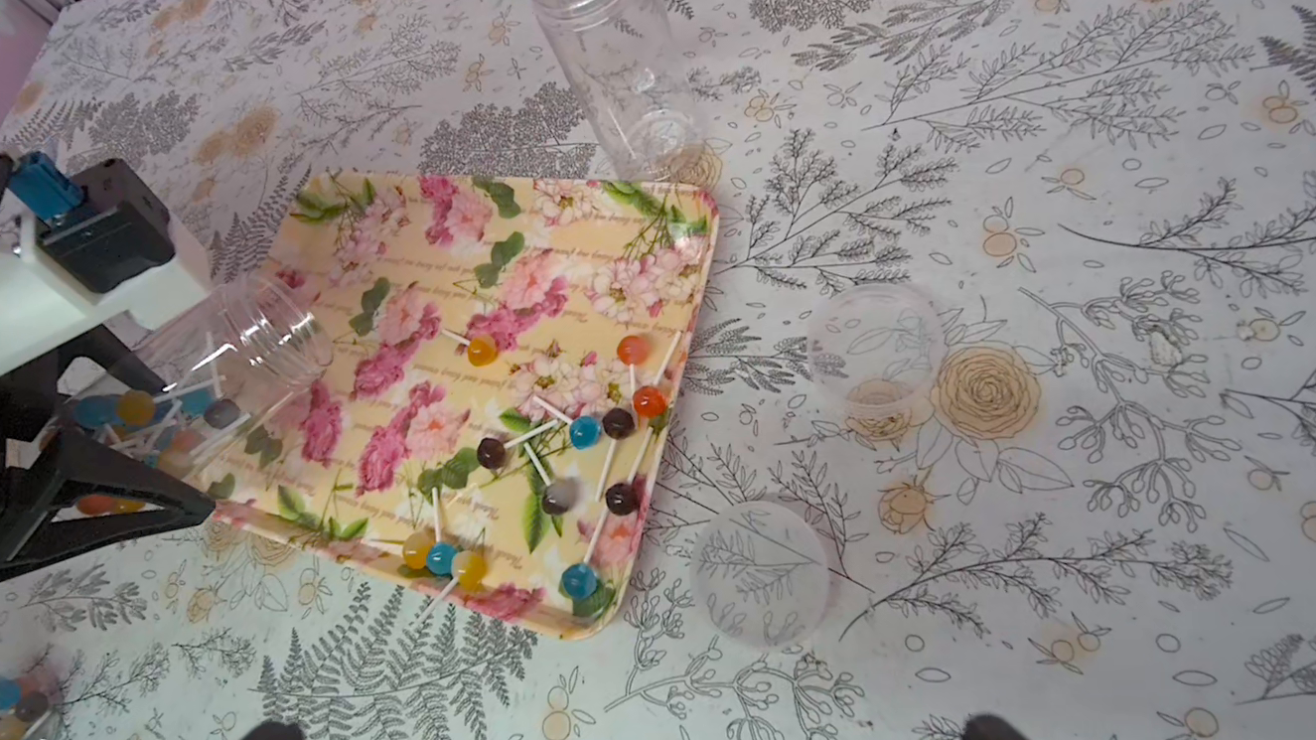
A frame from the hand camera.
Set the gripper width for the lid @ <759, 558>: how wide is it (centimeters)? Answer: 5.2
